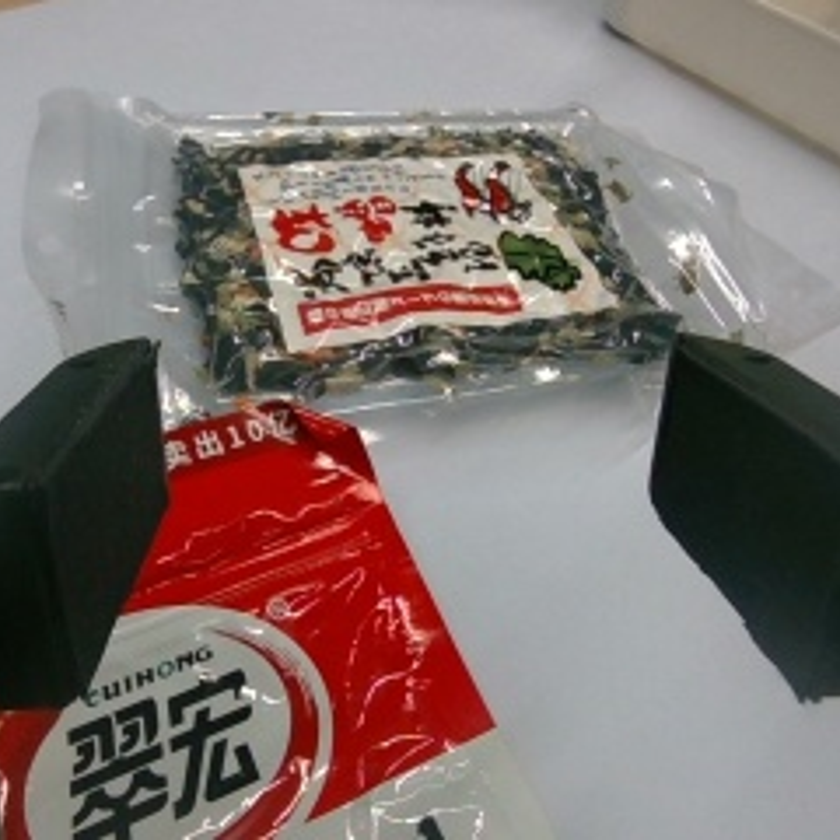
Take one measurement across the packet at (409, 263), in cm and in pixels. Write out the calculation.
Actual span ≈ 31.4 cm
Opposite edges: (24, 252), (811, 275)
Apparent span = √((811 - 24)² + (275 - 252)²) = 787 px
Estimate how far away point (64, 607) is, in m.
0.07
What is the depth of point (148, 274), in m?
0.26
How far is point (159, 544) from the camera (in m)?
0.19
